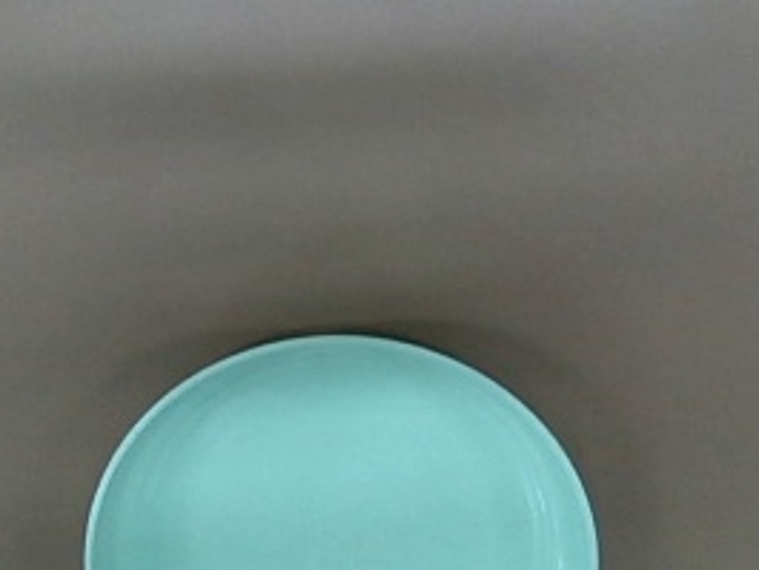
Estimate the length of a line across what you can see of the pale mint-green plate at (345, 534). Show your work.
True size: about 19.7 cm
Opposite edges: (87, 562), (597, 562)
Size in the image = 597 - 87 = 510 px
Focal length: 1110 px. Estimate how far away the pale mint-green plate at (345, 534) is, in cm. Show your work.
Distance = focal length * true size / size in the image = 1110 * 19.7 / 510 = 42.9 cm
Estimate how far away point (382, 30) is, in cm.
40.2
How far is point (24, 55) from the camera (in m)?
0.405
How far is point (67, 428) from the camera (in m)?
0.442
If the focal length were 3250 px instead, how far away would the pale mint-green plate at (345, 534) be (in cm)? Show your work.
Distance = focal length * true size / size in the image = 3250 * 19.7 / 510 = 125.5 cm
